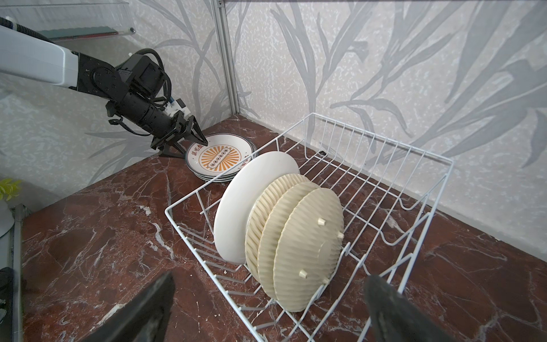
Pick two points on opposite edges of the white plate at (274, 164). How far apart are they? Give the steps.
True size ≈ 17.6 cm
Edges: (218, 252), (280, 152)
Size in pixels = √((280 - 218)² + (252 - 152)²) = 118 px
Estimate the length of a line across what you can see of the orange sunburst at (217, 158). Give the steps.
True size ≈ 11.6 cm
Edges: (203, 166), (236, 148)
Size in pixels = √((236 - 203)² + (166 - 148)²) = 38 px
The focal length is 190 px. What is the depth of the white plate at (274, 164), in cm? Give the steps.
Distance = focal length × true size / size in pixels = 190 × 17.6 / 118 = 28.3 cm
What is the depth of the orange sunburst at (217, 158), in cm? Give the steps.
Distance = focal length × true size / size in pixels = 190 × 11.6 / 38 = 58.0 cm
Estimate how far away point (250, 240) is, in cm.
26.4
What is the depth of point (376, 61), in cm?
43.2
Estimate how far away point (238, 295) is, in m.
0.338
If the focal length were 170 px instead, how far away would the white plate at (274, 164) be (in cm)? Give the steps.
Distance = focal length × true size / size in pixels = 170 × 17.6 / 118 = 25.4 cm
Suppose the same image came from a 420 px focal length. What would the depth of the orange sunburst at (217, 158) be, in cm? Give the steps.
Distance = focal length × true size / size in pixels = 420 × 11.6 / 38 = 128.2 cm
